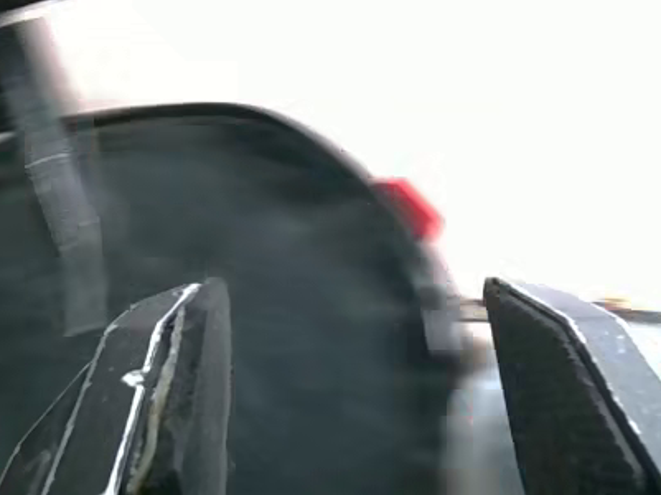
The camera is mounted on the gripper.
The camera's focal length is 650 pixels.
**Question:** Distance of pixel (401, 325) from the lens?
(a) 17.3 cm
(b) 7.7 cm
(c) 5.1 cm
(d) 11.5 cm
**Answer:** (a)

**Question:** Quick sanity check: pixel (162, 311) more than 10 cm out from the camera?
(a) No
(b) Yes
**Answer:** (a)

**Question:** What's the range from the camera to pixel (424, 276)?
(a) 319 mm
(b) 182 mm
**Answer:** (b)

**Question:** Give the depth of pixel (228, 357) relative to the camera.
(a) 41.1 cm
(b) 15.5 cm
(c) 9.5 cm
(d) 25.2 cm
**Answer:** (c)

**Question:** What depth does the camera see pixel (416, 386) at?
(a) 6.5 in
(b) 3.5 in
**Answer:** (a)

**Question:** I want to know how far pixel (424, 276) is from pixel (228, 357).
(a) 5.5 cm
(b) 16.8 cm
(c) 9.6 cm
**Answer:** (c)

